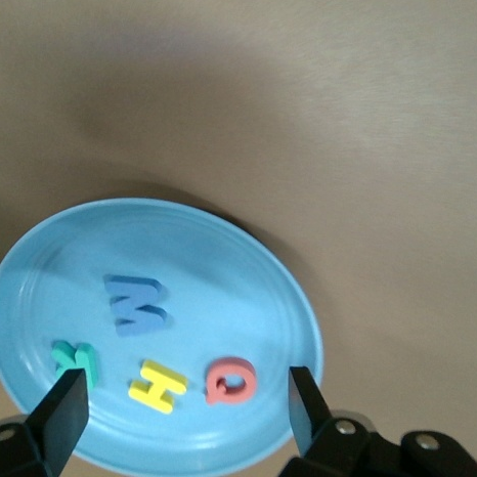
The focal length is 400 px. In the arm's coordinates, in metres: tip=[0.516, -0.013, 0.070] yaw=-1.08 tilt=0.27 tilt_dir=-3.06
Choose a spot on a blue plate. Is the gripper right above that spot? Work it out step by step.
Blue plate: at (192, 252)
Going straight down, the gripper lands at: (207, 292)
Offset right in the image ≈ -0.008 m
Offset up in the image ≈ 0.025 m
Image right, in the arm's axes = (cos(yaw), sin(yaw)) = (cos(-1.08), sin(-1.08)) = (0.471, -0.882)
Image up, in the arm's axes = (-sin(yaw), cos(yaw)) = (0.882, 0.471)
Move = offset right × image right + offset up × image up = -0.008 × (0.471, -0.882) + 0.025 × (0.882, 0.471) = (0.018, 0.019) m
Goal = tip + move = (0.516, -0.013) + (0.018, 0.019) = (0.534, 0.006) m
Distance to move = √(0.018² + 0.019²) = 0.026 m
Lined up (within 0.02 m)? 0.026 ≥ 0.02, so no
